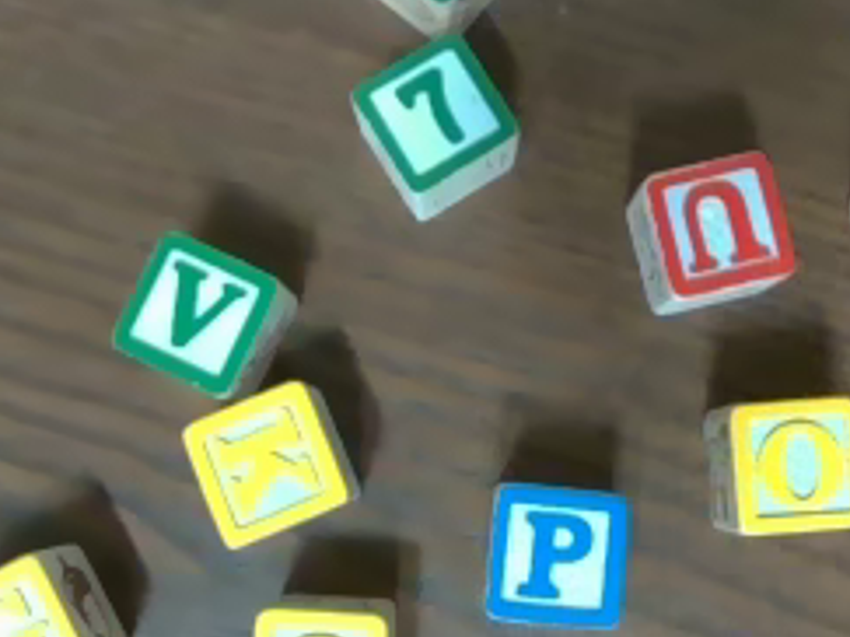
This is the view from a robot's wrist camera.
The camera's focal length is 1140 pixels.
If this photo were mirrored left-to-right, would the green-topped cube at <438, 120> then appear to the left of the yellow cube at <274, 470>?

yes

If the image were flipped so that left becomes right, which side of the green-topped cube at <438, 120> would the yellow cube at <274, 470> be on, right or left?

right

